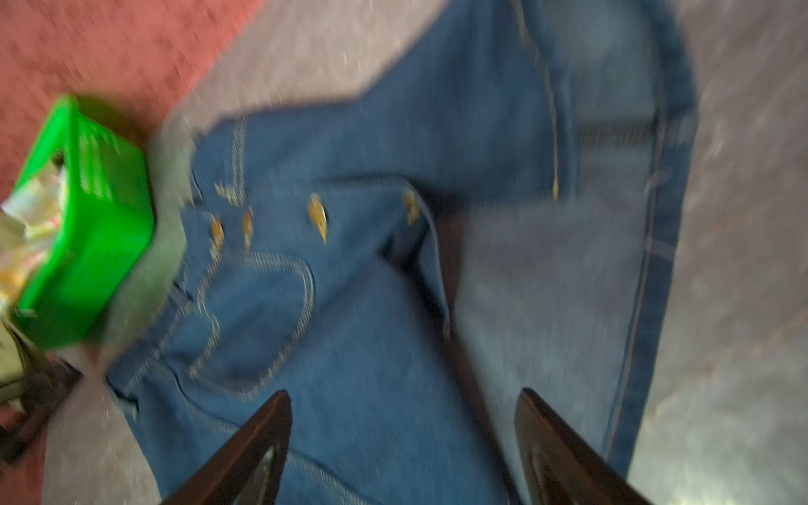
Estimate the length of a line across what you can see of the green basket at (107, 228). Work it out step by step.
Actual size ≈ 33.2 cm
Opposite edges: (84, 337), (85, 116)
Size in pixels = √((85 − 84)² + (337 − 116)²) = 221 px
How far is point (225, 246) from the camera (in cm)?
26.1
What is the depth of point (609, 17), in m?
0.168
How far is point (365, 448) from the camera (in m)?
0.179
